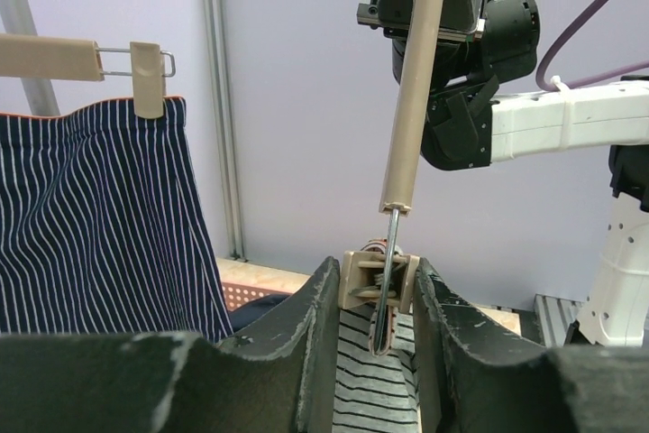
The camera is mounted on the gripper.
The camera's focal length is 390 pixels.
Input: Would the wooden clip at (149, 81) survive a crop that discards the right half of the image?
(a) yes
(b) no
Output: (a)
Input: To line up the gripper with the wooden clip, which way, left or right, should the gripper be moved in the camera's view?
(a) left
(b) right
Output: (a)
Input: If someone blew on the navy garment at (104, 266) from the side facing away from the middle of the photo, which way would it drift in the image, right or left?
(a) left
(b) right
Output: (b)
